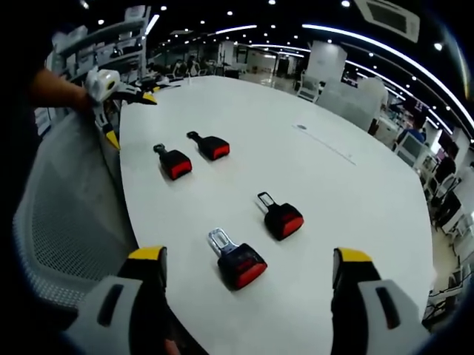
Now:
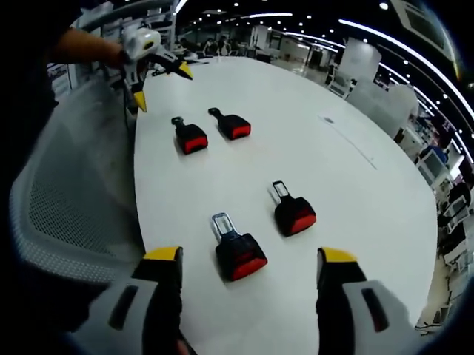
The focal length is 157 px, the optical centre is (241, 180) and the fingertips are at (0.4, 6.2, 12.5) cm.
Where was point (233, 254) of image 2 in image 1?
[234, 264]
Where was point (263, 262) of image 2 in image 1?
[263, 267]
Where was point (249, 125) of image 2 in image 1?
[227, 144]
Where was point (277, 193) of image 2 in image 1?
[263, 203]
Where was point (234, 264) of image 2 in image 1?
[237, 273]
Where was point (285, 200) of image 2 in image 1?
[272, 209]
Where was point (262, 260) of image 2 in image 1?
[262, 265]
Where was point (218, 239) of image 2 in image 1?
[218, 254]
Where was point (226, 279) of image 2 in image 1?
[232, 288]
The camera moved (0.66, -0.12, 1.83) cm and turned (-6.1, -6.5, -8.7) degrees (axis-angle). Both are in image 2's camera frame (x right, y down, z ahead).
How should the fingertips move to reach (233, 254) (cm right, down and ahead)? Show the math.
Match in image 1: (234, 264)
Lens distortion: too large to triangulate
Depth by eye ~ 15.7 cm
Right of the camera ~ -0.9 cm
Down from the camera ~ 8.0 cm
Offset = (right, down, depth) - fingertips = (-0.9, 8.0, 15.7) - (0.4, 6.2, 12.5) = (-1.3, 1.8, 3.2) cm
If I closed now, would that point be between the fingertips? no
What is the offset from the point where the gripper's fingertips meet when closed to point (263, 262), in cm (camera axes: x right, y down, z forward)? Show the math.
Match in image 1: (263, 267)
Lens distortion: too large to triangulate
Depth by eye ~ 16.1 cm
Right of the camera ~ 2.5 cm
Down from the camera ~ 9.4 cm
Offset = (right, down, depth) - fingertips = (2.5, 9.4, 16.1) - (0.4, 6.2, 12.5) = (2.1, 3.2, 3.6) cm
If I closed now, would that point be between the fingertips? no
